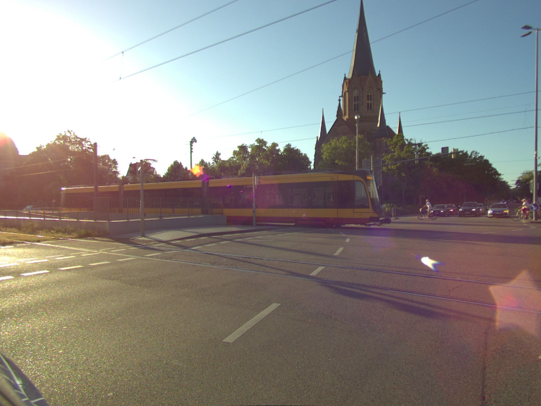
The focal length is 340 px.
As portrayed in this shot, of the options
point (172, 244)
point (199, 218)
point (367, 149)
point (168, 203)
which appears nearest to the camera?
point (172, 244)

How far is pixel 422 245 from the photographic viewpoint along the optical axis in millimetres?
10860

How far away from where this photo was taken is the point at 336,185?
19.5 metres

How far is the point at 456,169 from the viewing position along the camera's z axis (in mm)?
76755

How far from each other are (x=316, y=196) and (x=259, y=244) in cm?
925

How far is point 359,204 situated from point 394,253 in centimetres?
959

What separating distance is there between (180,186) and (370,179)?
15.5 metres

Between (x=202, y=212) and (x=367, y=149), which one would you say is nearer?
(x=202, y=212)

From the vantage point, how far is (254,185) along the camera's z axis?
2151 centimetres

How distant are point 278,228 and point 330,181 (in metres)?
4.15

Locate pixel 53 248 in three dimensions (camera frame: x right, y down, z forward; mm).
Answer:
(-7916, 1602, 12550)

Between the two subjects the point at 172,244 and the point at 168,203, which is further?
the point at 168,203

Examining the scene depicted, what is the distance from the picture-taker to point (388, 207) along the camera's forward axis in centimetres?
1835

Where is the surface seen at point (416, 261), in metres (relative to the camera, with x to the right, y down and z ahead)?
(3.56, 1.37, 8.11)

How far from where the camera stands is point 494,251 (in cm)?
923

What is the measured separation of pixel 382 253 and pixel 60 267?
8358 mm

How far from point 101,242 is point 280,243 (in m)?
7.66

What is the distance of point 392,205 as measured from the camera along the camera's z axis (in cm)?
1929

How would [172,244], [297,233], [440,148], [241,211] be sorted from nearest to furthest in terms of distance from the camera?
[172,244], [297,233], [241,211], [440,148]

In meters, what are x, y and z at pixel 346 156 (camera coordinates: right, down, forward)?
(16.11, -9.50, 70.75)

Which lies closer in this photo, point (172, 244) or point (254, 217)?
point (172, 244)

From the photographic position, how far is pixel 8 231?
2069 cm

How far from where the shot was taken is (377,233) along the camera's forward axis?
15.6 metres
